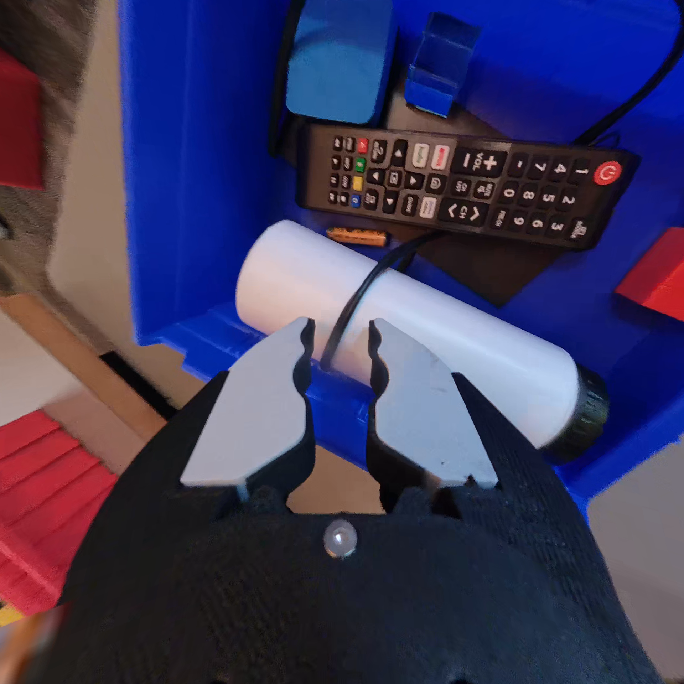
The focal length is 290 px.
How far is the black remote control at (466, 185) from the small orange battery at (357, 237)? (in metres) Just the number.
0.072
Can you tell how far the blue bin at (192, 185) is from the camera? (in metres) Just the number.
0.155
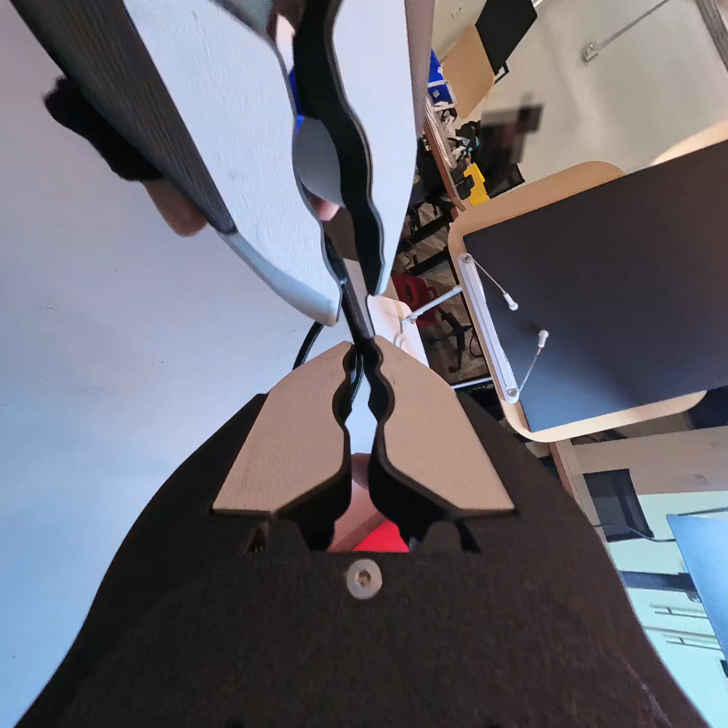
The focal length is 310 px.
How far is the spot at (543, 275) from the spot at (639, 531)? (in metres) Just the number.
2.470
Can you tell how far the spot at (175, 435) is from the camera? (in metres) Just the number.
0.218
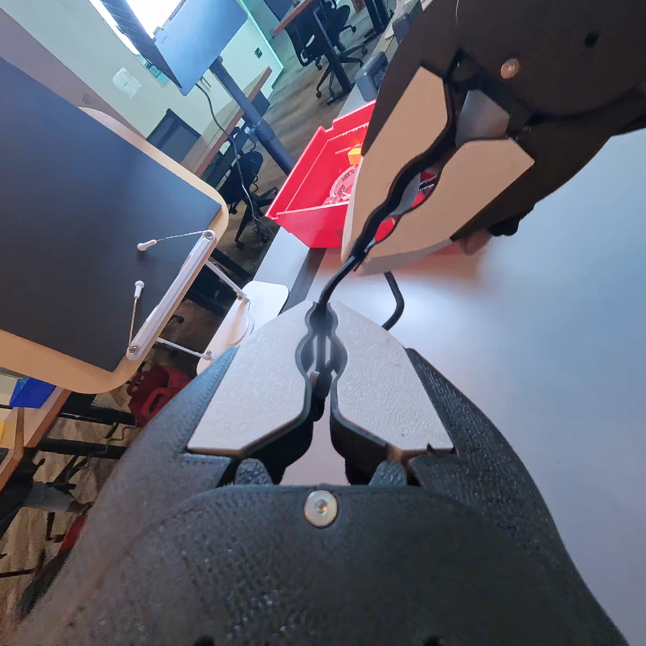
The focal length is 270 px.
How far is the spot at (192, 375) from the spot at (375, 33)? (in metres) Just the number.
4.192
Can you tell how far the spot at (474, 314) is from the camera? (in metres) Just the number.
0.283
